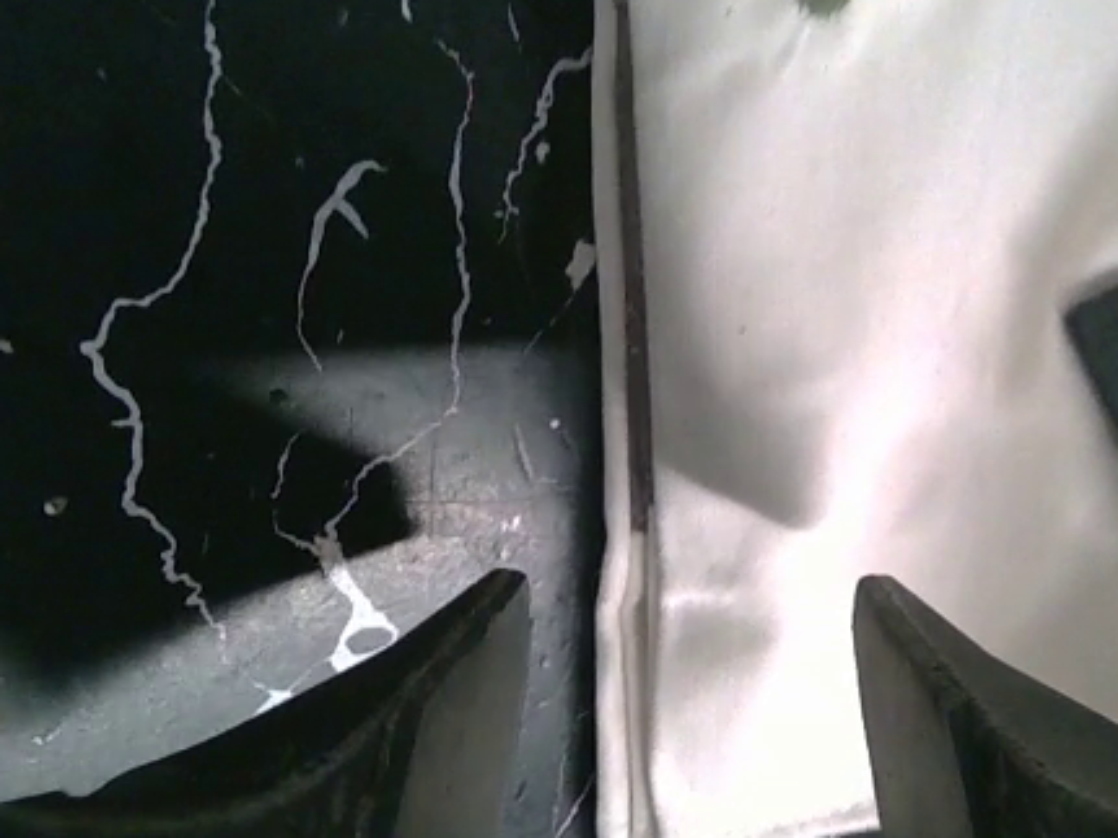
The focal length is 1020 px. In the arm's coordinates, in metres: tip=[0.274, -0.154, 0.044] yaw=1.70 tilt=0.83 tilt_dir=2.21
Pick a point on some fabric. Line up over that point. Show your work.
Fabric: at (857, 206)
Spot straight below the gripper: (555, 509)
Gap right in the image ≈ 0.044 m
Gap up in the image ≈ 0.048 m
Image right, in the arm's axes = (cos(yaw), sin(yaw)) = (cos(1.70), sin(1.70)) = (-0.129, 0.992)
Image up, in the arm's axes = (-sin(yaw), cos(yaw)) = (-0.992, -0.129)
Move = gap right * image right + gap up * image up = 0.044 * (-0.129, 0.992) + 0.048 * (-0.992, -0.129) = (-0.053, 0.037) m
New position = tip + move = (0.274, -0.154) + (-0.053, 0.037) = (0.221, -0.117) m
Length of the move = sqrt((-0.053)^2 + 0.037^2) = 0.065 m
Already lined up (within 0.02 m)? 0.065 >= 0.02, so no
